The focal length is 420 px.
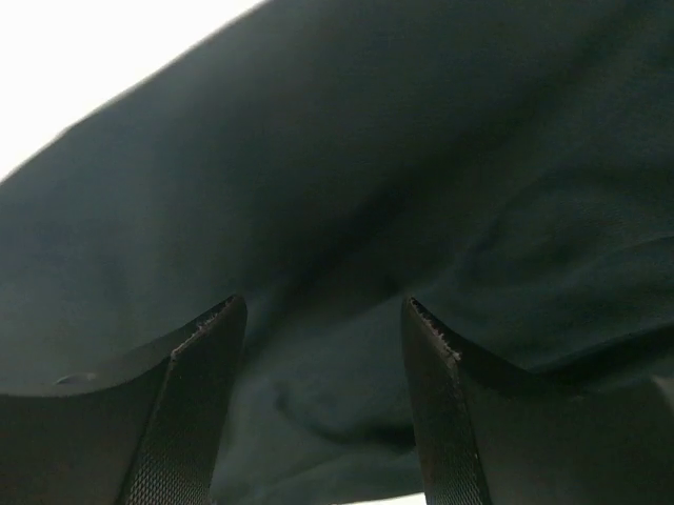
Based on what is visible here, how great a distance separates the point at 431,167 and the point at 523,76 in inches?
1.52

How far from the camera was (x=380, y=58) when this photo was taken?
123mm

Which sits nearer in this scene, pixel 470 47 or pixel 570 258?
pixel 470 47

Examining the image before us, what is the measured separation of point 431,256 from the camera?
0.520 feet

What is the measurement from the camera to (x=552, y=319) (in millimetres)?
179

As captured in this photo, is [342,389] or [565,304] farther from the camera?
[342,389]

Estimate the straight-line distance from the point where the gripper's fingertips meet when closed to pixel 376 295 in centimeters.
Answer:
3.0

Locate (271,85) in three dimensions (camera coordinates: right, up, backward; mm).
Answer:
(-20, 53, -127)

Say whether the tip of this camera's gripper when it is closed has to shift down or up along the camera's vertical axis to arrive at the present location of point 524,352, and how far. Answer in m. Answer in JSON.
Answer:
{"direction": "down", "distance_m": 0.027}

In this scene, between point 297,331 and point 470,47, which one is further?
point 297,331

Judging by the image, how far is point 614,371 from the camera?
0.184 m

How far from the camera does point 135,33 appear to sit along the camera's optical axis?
0.124m

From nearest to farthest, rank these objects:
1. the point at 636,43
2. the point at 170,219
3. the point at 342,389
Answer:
1. the point at 636,43
2. the point at 170,219
3. the point at 342,389

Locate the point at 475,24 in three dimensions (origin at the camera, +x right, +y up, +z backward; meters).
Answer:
(0.040, 0.066, -0.117)

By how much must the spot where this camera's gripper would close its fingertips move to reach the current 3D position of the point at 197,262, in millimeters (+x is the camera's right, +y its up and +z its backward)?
(-50, 14, -15)

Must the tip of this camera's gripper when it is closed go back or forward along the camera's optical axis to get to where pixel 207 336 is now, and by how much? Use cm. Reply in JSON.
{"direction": "back", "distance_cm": 4.2}

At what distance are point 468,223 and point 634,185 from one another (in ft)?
0.189

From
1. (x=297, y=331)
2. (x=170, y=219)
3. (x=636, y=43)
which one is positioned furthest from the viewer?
(x=297, y=331)

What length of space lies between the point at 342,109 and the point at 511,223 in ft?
0.247

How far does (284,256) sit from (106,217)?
68 millimetres

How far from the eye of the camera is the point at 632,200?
145mm

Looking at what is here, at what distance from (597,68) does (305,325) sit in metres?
0.138

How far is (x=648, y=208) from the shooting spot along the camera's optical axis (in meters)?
0.146

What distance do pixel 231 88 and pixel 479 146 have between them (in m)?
0.083

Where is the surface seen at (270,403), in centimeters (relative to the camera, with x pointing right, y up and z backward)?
(-3.5, -7.7, -21.5)

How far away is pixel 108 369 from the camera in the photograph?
0.270 feet

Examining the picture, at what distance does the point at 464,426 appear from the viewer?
0.232 feet
